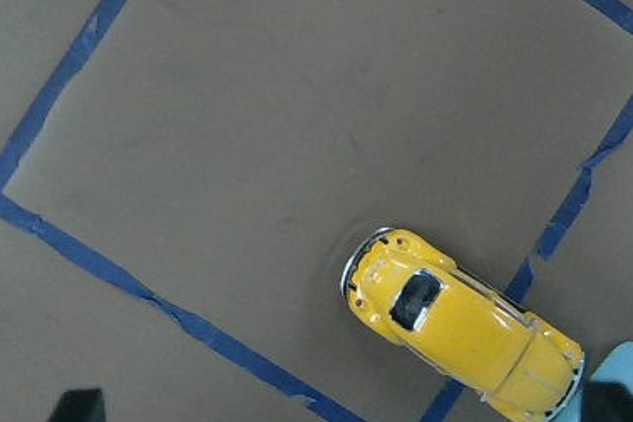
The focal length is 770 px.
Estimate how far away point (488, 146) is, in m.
0.376
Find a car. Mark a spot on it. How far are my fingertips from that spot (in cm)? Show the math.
Where the fingertips would meet: at (338, 409), depth ~ 16.0 cm
Car: at (407, 290), depth ~ 34.5 cm
Forward = object depth - fingertip depth = 34.5 - 16.0 = 18.5 cm
Right of the fingertips ~ 4.3 cm
Down from the fingertips ~ 1.7 cm
Straight-line distance = sqrt(forward**2 + right**2 + down**2) = sqrt(18.5**2 + 4.3**2 + 1.7**2) = 19.1 cm
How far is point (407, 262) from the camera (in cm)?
35.1
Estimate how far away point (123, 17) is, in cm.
35.7
